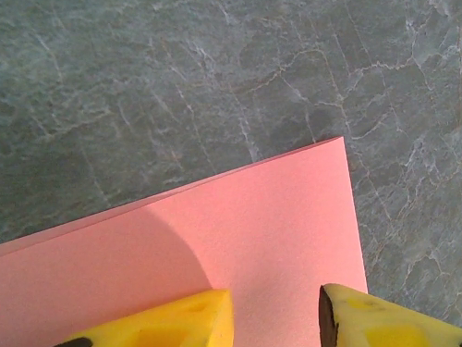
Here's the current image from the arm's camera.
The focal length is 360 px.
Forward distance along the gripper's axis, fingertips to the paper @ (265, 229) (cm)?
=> 1.3
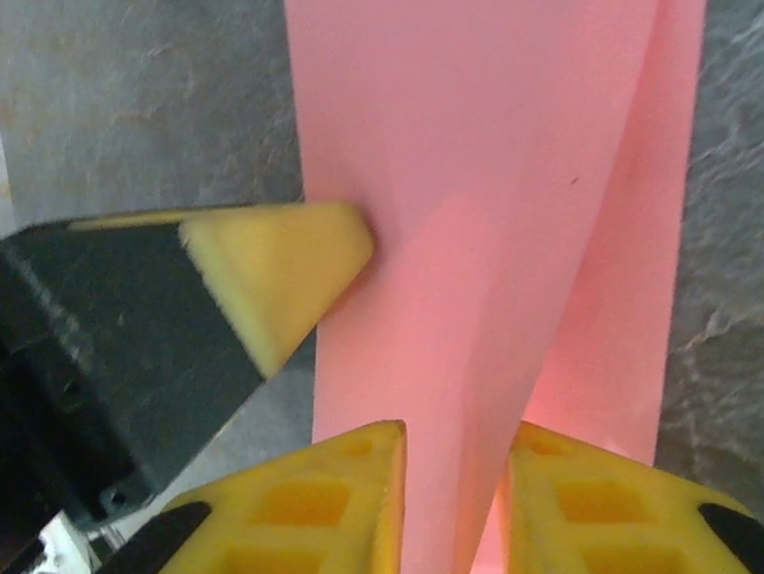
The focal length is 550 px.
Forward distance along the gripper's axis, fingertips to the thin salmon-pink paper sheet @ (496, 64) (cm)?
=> 3.9
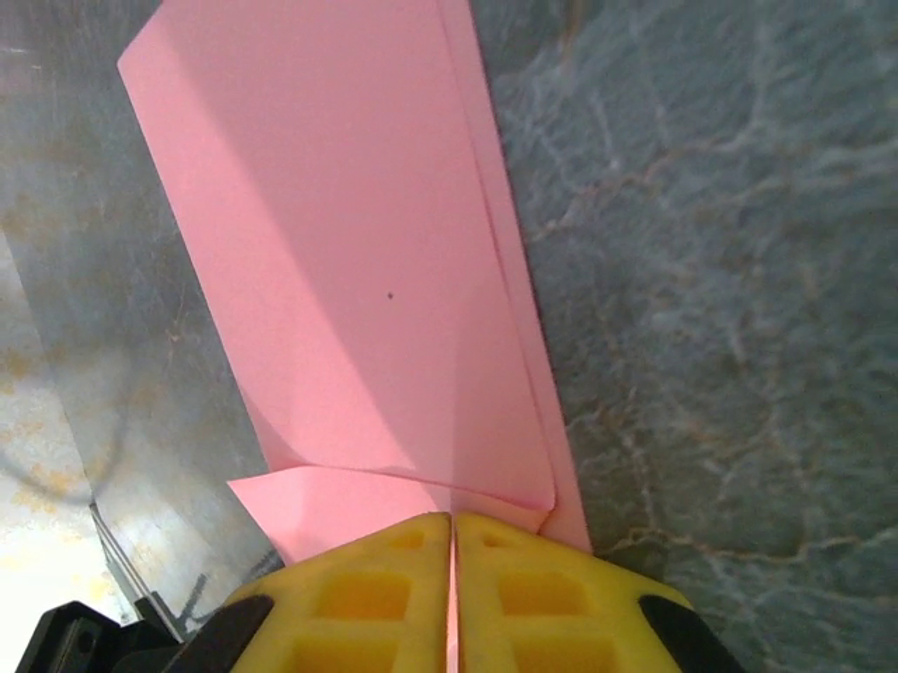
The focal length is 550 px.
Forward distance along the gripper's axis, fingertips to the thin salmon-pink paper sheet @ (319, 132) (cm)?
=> 3.0
